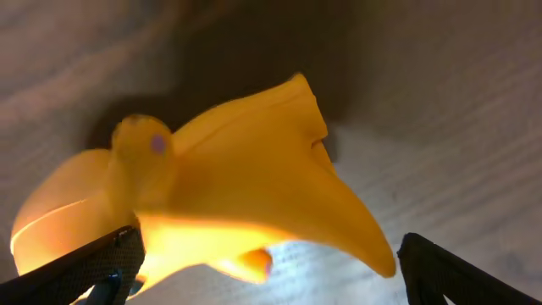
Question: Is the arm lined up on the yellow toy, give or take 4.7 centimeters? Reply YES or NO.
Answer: YES

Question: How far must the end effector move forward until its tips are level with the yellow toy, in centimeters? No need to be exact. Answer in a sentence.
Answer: In the pointing direction, the distance still to close between the jaws and the yellow toy is 3 centimeters.

